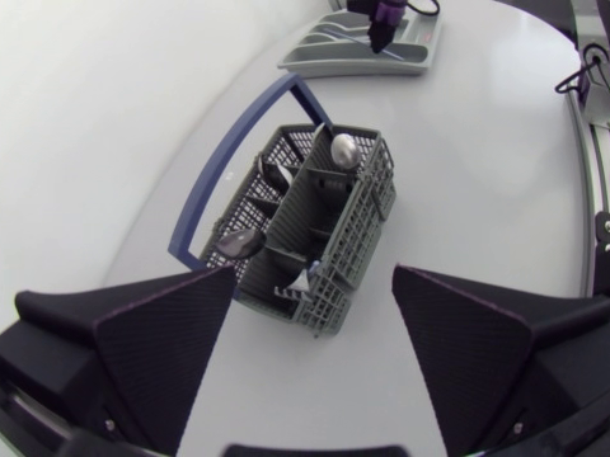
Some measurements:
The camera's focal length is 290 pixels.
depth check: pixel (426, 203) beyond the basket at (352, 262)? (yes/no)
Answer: yes
